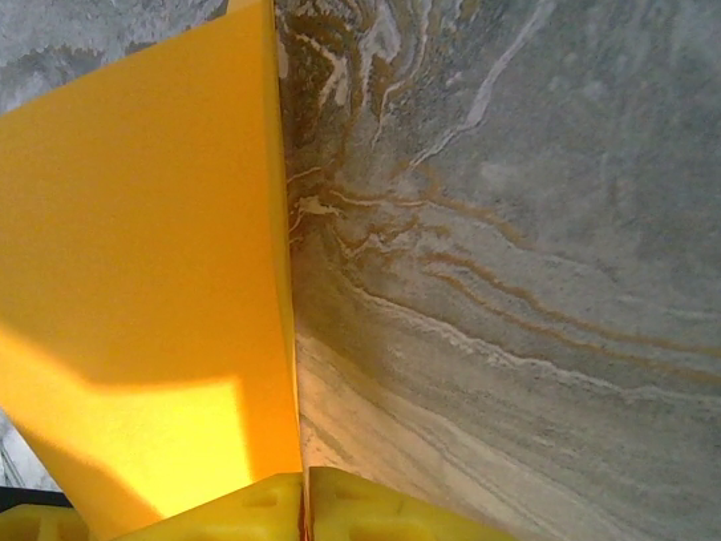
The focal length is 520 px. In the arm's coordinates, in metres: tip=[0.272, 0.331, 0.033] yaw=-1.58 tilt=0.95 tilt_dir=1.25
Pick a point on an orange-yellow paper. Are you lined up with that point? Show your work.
Orange-yellow paper: pixel (92, 241)
Where the gripper would land, going straight down: (370, 467)
Gap right in the image ≈ -0.044 m
Gap up in the image ≈ 0.045 m
Image right, in the arm's axes = (cos(yaw), sin(yaw)) = (cos(-1.58), sin(-1.58)) = (-0.009, -1.000)
Image up, in the arm's axes = (-sin(yaw), cos(yaw)) = (1.000, -0.009)
Move = gap right × image right + gap up × image up = -0.044 × (-0.009, -1.000) + 0.045 × (1.000, -0.009) = (0.045, 0.044) m
New position = tip + move = (0.272, 0.331) + (0.045, 0.044) = (0.317, 0.375) m
Length of the move = √(0.045² + 0.044²) = 0.063 m
Lined up (within 0.02 m)? 0.063 ≥ 0.02, so no
